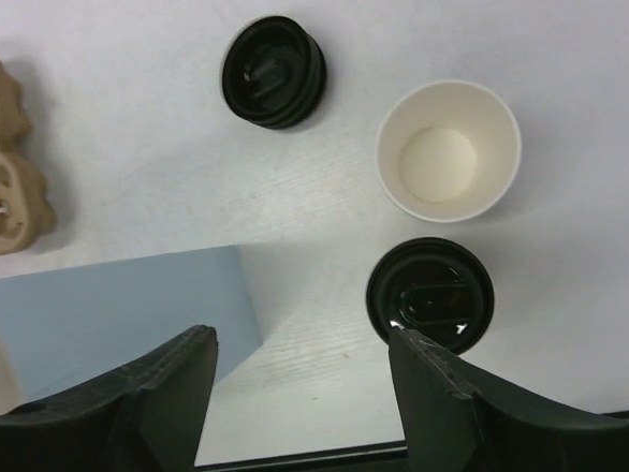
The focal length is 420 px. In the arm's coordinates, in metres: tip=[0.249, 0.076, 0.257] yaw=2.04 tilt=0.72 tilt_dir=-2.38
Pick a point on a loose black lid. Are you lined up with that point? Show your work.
Loose black lid: pixel (273, 72)
Where the gripper would land if it went straight down: (367, 228)
Gap right in the image: about -0.084 m
Gap up in the image: about 0.138 m
Image right, in the arm's axes = (cos(yaw), sin(yaw)) = (cos(2.04), sin(2.04)) = (-0.452, 0.892)
Image up, in the arm's axes = (-sin(yaw), cos(yaw)) = (-0.892, -0.452)
Move = gap right * image right + gap up * image up = -0.084 * (-0.452, 0.892) + 0.138 * (-0.892, -0.452) = (-0.085, -0.137) m
Target = tip + move = (0.249, 0.076) + (-0.085, -0.137) = (0.164, -0.061) m
Distance to move = sqrt((-0.085)^2 + (-0.137)^2) = 0.161 m
Lined up (within 0.02 m)? 0.161 >= 0.02, so no
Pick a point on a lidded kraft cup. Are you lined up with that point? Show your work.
Lidded kraft cup: pixel (429, 295)
Where the gripper would land if it went straight down: (367, 228)
Gap right in the image: about 0.054 m
Gap up in the image: about -0.032 m
Image right, in the arm's axes = (cos(yaw), sin(yaw)) = (cos(2.04), sin(2.04)) = (-0.452, 0.892)
Image up, in the arm's axes = (-sin(yaw), cos(yaw)) = (-0.892, -0.452)
Move = gap right * image right + gap up * image up = 0.054 * (-0.452, 0.892) + (-0.032) * (-0.892, -0.452) = (0.004, 0.063) m
Target = tip + move = (0.249, 0.076) + (0.004, 0.063) = (0.253, 0.139) m
Distance to move = sqrt(0.004^2 + 0.063^2) = 0.063 m
Lined up (within 0.02 m)? 0.063 >= 0.02, so no
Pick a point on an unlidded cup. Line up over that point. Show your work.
Unlidded cup: pixel (448, 150)
Where the gripper would land if it went straight down: (367, 228)
Gap right in the image: about 0.067 m
Gap up in the image: about 0.069 m
Image right, in the arm's axes = (cos(yaw), sin(yaw)) = (cos(2.04), sin(2.04)) = (-0.452, 0.892)
Image up, in the arm's axes = (-sin(yaw), cos(yaw)) = (-0.892, -0.452)
Move = gap right * image right + gap up * image up = 0.067 * (-0.452, 0.892) + 0.069 * (-0.892, -0.452) = (-0.092, 0.029) m
Target = tip + move = (0.249, 0.076) + (-0.092, 0.029) = (0.157, 0.105) m
Distance to move = sqrt((-0.092)^2 + 0.029^2) = 0.096 m
Lined up already (within 0.02 m)? 0.096 >= 0.02, so no
